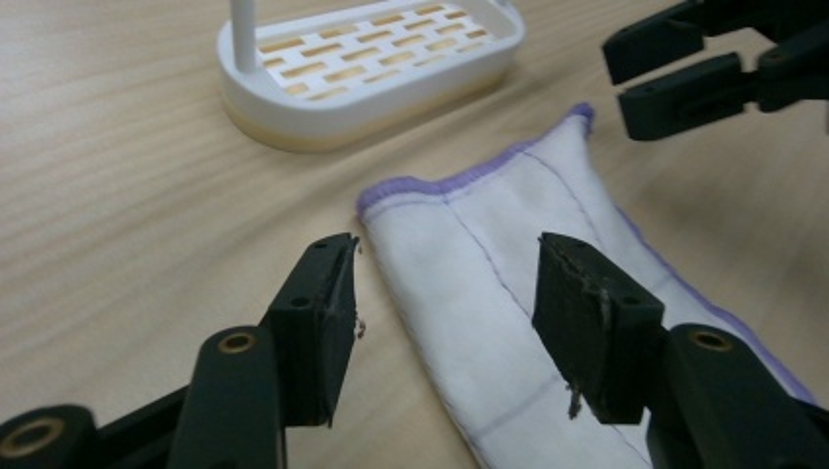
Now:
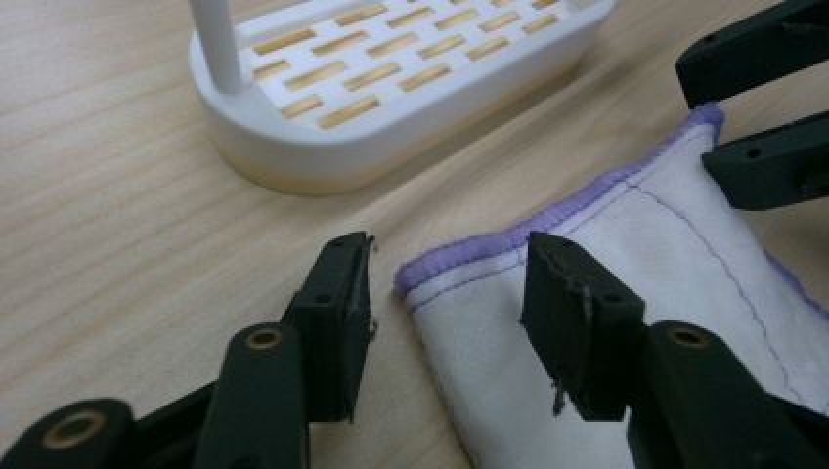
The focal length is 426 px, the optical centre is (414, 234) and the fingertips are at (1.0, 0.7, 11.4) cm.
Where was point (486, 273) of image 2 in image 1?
[419, 201]
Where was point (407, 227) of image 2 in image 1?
[365, 177]
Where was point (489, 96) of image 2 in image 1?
[429, 93]
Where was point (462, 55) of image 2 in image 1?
[411, 65]
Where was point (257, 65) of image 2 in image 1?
[261, 59]
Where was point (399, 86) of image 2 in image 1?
[364, 82]
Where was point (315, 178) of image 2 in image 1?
[301, 137]
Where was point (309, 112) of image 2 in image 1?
[299, 93]
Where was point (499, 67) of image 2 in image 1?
[437, 71]
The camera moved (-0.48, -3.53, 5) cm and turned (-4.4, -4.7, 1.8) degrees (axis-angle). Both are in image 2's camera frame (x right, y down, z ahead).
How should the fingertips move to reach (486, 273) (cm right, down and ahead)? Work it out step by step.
In image 1: (419, 201)
Lens distortion: small
With the camera's turn undone = (419, 201) rotated by (4.4, 4.7, -1.8) degrees = (453, 167)
Disparity in y = 167 − 273 = -106 px
Pixels from centre = 167 − 234 = -67 px
Depth = (focal length × move down − pixels from centre × move ahead) / disparity = (426 × (-3.53) − (-67) × 5) / (-106) = (-1503.78 − (-335)) / (-106) = -1168.78 / (-106) = 11.0 cm
Right of the camera = (x − centre x) × depth / focal length = (486 − 414) × 11.0 / 426 = 1.9 cm
Down from the camera = (y − centre y) × depth / focal length = (273 − 234) × 11.0 / 426 = 1.0 cm
Offset = (right, down, depth) − fingertips = (1.9, 1.0, 11.0) − (1.0, 0.7, 11.4) = (0.9, 0.3, -0.4) cm
Would closing now pinch that exact spot? yes
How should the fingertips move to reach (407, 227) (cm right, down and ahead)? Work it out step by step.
In image 1: (365, 177)
Lens distortion: small
With the camera's turn undone = (365, 177) rotated by (4.4, 4.7, -1.8) degrees = (397, 145)
Disparity in y = 145 − 227 = -82 px
Pixels from centre = 145 − 234 = -89 px
Depth = (focal length × move down − pixels from centre × move ahead) / disparity = (426 × (-3.53) − (-89) × 5) / (-82) = (-1503.78 − (-445)) / (-82) = -1058.78 / (-82) = 12.9 cm
Right of the camera = (x − centre x) × depth / focal length = (407 − 414) × 12.9 / 426 = -0.2 cm
Down from the camera = (y − centre y) × depth / focal length = (227 − 234) × 12.9 / 426 = -0.2 cm
Offset = (right, down, depth) − fingertips = (-0.2, -0.2, 12.9) − (1.0, 0.7, 11.4) = (-1.2, -0.9, 1.5) cm
Would closing now pinch that exact spot? no
